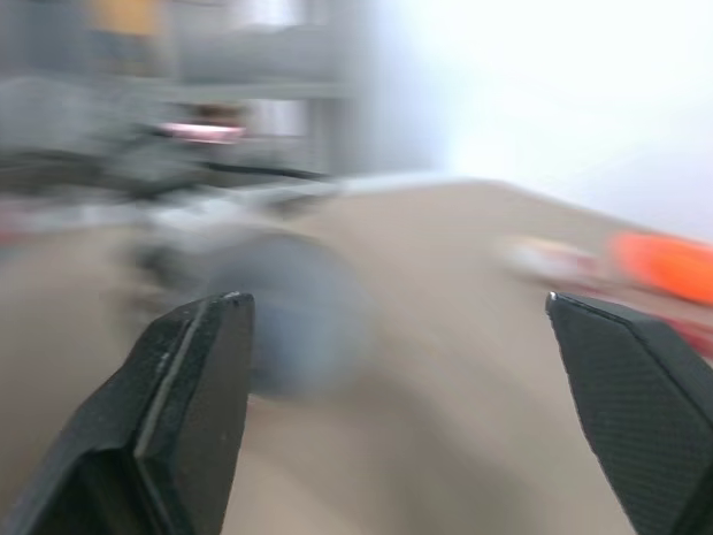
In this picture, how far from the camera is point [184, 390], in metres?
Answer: 0.063 m.
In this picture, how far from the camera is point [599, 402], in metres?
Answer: 0.083 m.
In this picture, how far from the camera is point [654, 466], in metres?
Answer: 0.068 m.
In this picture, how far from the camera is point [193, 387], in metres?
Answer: 0.064 m.
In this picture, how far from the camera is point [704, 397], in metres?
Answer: 0.061 m.
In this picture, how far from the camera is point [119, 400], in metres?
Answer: 0.060 m.
